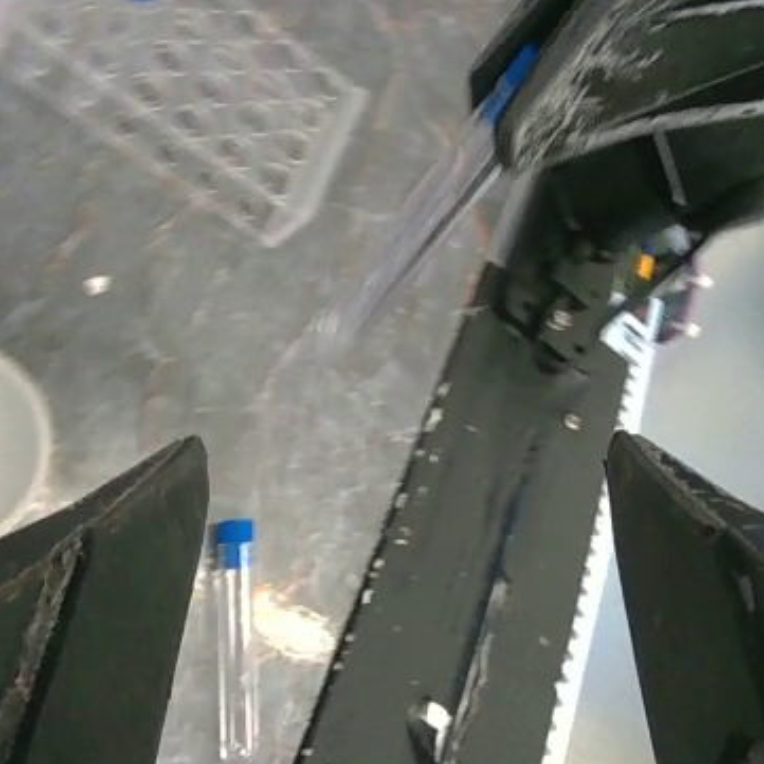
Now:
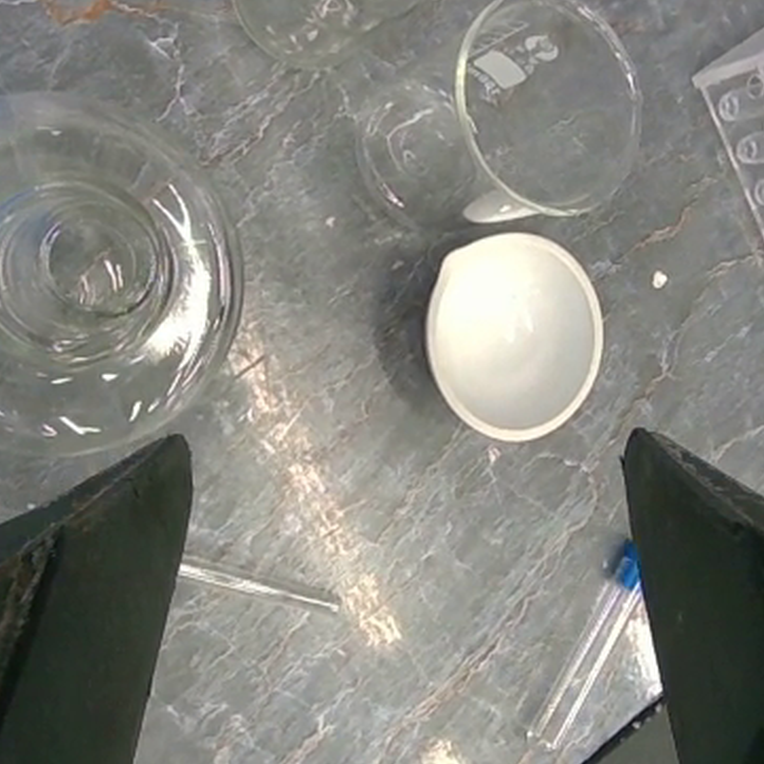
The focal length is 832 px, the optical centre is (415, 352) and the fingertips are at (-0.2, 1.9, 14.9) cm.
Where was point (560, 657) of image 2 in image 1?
[215, 668]
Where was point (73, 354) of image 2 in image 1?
out of view
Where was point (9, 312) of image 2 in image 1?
out of view
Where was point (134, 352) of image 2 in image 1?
out of view
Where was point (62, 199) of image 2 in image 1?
out of view
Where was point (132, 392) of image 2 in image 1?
out of view
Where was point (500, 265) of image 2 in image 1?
out of view
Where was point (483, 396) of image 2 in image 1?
out of view
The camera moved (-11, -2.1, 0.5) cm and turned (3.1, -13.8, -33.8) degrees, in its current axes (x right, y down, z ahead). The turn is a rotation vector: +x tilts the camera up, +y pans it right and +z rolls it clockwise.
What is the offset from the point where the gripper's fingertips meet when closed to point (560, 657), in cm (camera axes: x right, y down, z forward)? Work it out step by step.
Same point in image 1: (215, 668)
Lens distortion: small
Without the rotation = (215, 668) rotated by (-3.1, 13.8, 33.8) degrees = (258, 596)
Disparity in x = 258 - 560 = -302 px
Pixels from centre = 258 - 415 = -157 px
Depth = (focal length * move right - pixels from centre * move ahead) / disparity = (832 * (-11) - (-157) * 0.5) / (-302) = (-9152 - (-78.5)) / (-302) = -9073.5 / (-302) = 30.0 cm
Right of the camera = (x - centre x) * depth / focal length = (560 - 415) * 30.0 / 832 = 5.2 cm
Down from the camera = (y - centre y) * depth / focal length = (657 - 352) * 30.0 / 832 = 11.0 cm
From the fingertips = (right, down, depth) - fingertips = (5.2, 11.0, 30.0) - (-0.2, 1.9, 14.9) = (5.4, 9.1, 15.1) cm
If I closed now, would that point be between the fingertips? no
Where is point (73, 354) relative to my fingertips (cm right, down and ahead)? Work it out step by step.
Same point in image 1: out of view, so can't triangulate
Depth ≈ 16.8 cm
Right of the camera = (x - centre x) * depth / focal length = (73 - 415) * 16.8 / 832 = -6.9 cm
Down from the camera = (y - centre y) * depth / focal length = (354 - 352) * 16.8 / 832 = 0.0 cm
From the fingertips = (right, down, depth) - fingertips = (-6.9, 0.0, 16.8) - (-0.2, 1.9, 14.9) = (-6.7, -1.9, 1.9) cm
If I closed now, would that point be between the fingertips? no
